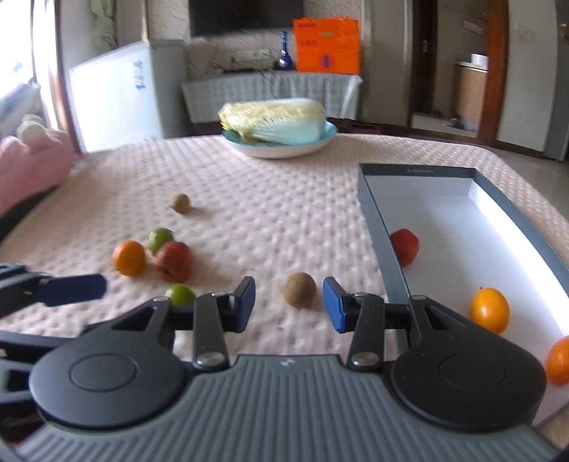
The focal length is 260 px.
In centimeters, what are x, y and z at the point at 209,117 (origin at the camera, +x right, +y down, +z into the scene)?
(-57.3, -72.8, 175.4)

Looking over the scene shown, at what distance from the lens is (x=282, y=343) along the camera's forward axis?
164 millimetres

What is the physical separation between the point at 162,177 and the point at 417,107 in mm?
3440

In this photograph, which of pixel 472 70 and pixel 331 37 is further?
pixel 472 70

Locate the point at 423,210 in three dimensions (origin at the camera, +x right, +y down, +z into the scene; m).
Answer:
(0.157, -0.010, 0.279)

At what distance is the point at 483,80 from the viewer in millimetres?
1976

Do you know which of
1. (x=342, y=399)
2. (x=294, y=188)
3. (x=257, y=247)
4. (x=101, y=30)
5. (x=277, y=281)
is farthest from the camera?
(x=101, y=30)

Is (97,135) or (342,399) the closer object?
(342,399)

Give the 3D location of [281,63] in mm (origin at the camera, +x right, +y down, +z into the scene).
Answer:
(-49, -1137, 1694)

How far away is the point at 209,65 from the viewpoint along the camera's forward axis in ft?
6.135

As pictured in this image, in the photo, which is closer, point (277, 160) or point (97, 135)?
point (277, 160)

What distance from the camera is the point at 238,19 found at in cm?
157.9

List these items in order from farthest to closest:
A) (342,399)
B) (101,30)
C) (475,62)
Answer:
(475,62)
(101,30)
(342,399)

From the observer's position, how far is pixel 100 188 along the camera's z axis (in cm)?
37.0

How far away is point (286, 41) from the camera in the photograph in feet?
5.271

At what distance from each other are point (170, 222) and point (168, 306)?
9.05 inches

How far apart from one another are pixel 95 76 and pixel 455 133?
3.246 meters

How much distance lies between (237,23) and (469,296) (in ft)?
7.192

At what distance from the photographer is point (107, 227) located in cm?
28.0

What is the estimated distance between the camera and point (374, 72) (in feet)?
5.772

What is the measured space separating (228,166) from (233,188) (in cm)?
7.6

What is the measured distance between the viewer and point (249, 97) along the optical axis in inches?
64.42

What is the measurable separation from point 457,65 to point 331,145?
11.146 feet
